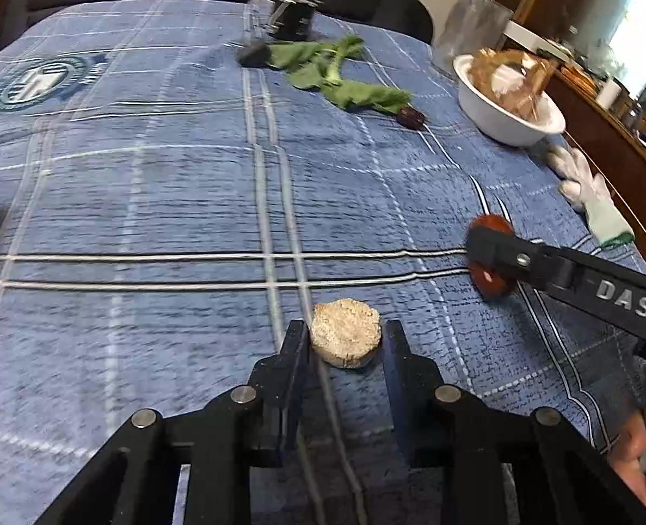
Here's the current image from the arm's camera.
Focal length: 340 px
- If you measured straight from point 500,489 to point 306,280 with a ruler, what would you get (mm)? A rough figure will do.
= 123
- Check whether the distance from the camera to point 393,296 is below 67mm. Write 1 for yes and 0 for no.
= 0
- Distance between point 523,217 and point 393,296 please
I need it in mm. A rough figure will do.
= 161
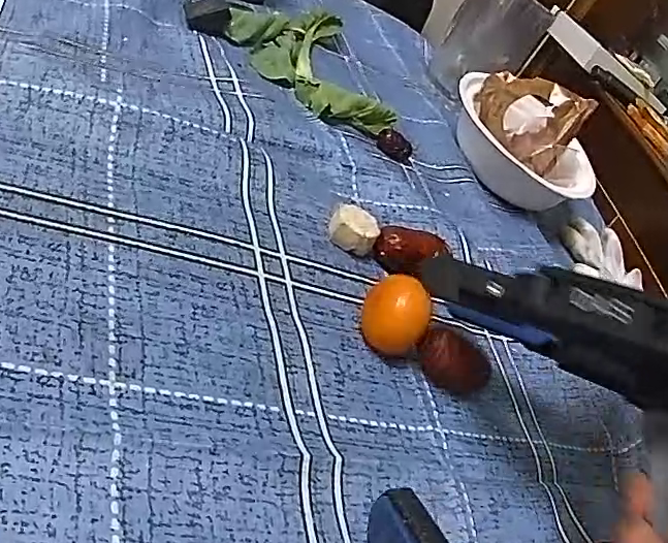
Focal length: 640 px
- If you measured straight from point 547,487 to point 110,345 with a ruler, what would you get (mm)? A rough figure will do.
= 235
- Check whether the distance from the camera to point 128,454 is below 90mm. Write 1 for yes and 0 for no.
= 0
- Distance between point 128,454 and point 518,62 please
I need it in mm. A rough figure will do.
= 575
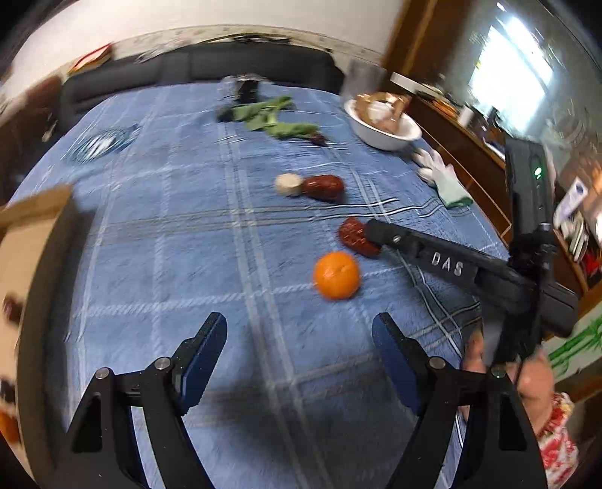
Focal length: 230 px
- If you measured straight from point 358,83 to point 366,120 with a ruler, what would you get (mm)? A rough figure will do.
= 153
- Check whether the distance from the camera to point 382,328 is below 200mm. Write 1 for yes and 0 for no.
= 1
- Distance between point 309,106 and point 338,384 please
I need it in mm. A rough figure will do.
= 523
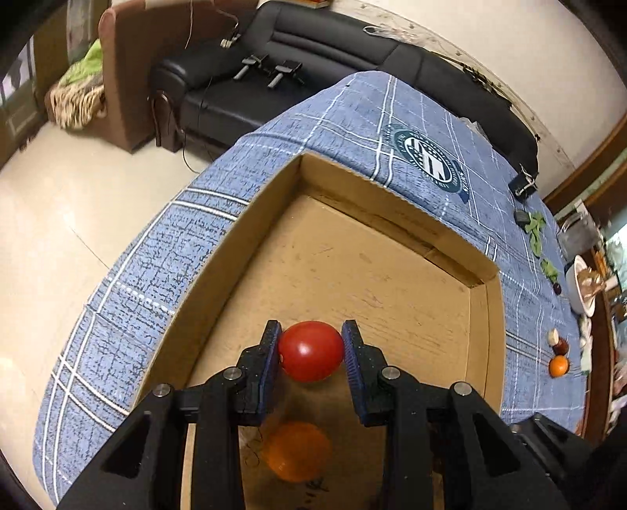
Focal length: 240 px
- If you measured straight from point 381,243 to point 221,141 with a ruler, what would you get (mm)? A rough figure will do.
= 985
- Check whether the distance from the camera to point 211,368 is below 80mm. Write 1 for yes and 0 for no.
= 0
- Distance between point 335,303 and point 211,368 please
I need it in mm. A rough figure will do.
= 85
